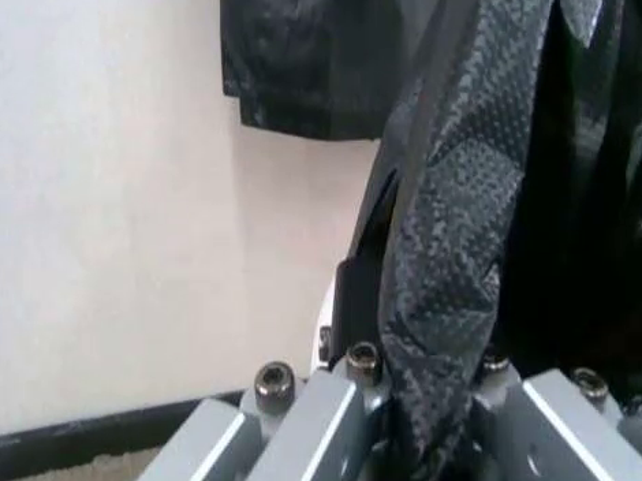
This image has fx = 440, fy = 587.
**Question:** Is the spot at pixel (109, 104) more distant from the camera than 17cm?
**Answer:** Yes

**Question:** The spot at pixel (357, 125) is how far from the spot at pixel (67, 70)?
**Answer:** 23.8cm

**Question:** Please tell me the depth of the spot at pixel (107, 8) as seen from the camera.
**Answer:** 36.3cm

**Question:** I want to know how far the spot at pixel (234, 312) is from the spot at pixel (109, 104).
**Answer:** 21.2cm

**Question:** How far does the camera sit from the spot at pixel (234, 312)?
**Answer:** 52.2cm

